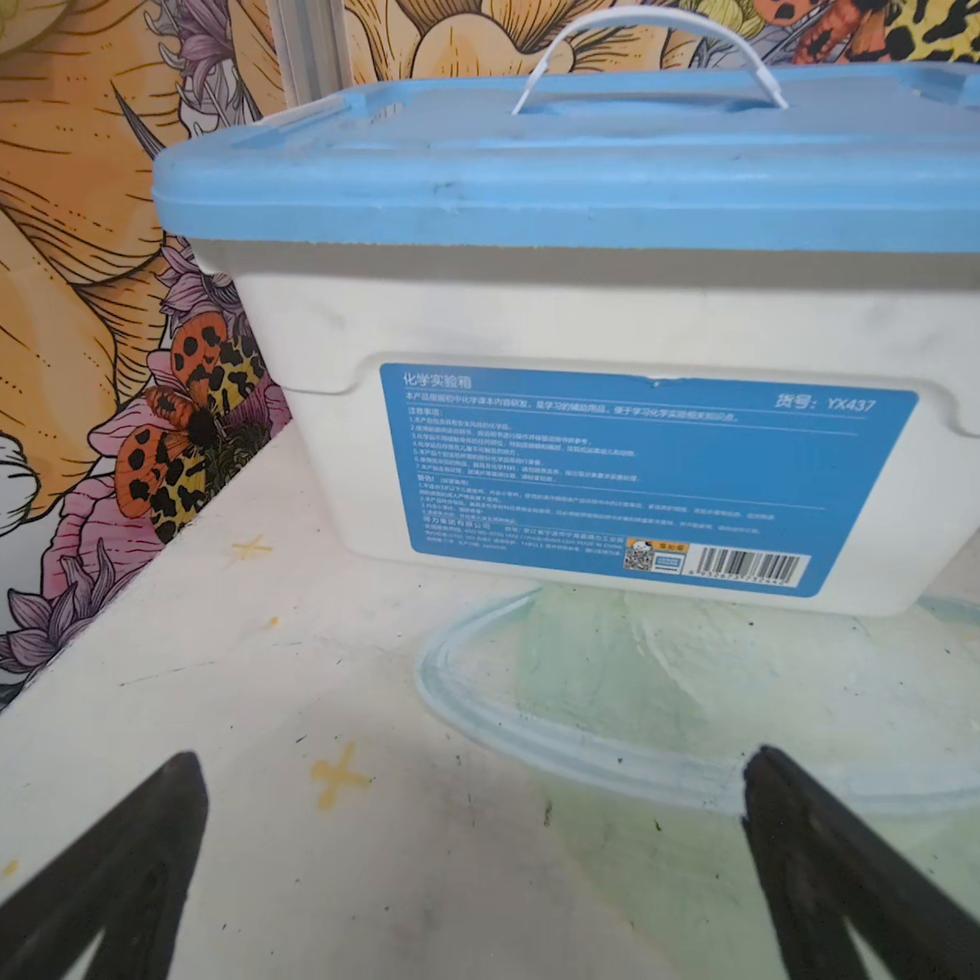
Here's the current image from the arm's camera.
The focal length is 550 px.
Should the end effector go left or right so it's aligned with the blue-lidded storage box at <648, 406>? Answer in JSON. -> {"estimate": "right"}
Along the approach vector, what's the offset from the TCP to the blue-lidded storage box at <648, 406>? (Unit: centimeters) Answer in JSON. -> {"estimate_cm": 11.4}
